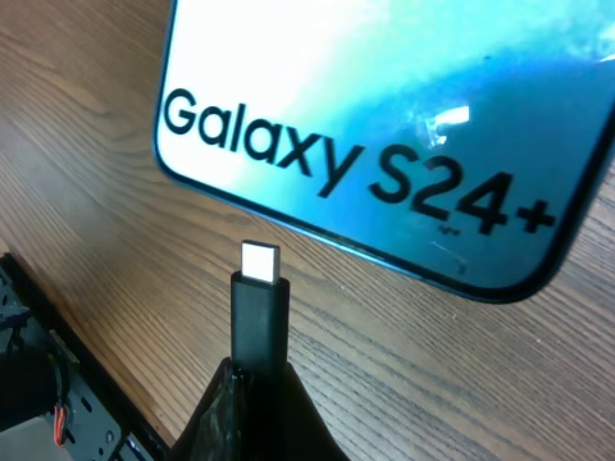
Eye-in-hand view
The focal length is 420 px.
**I'm trying to figure out if the spot at (105, 188) or the spot at (235, 436) is closer to the camera. Which?**
The spot at (235, 436)

**Need depth of the spot at (92, 433) from the camera. In centimetres, please.**
33 cm

**Please determine how far apart the spot at (41, 387) and the spot at (105, 188) are. In centimetres, please.**
18 cm

**i need the depth for the spot at (369, 299)
In centimetres, please.**
27 cm

